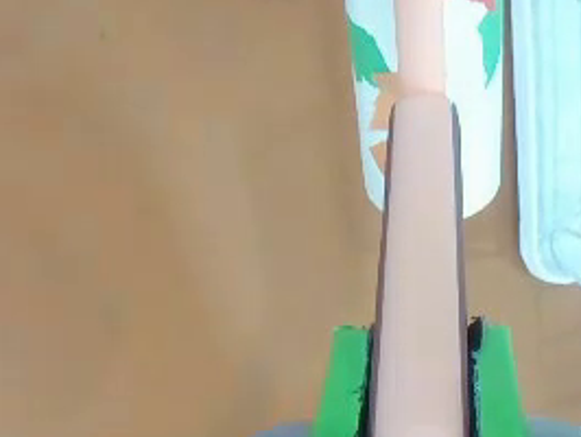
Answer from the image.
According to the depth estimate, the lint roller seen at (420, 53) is 167 millimetres from the camera.
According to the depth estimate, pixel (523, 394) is 521 millimetres from the camera.
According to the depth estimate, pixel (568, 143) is 458 millimetres from the camera.
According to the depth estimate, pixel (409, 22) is 165 millimetres from the camera.
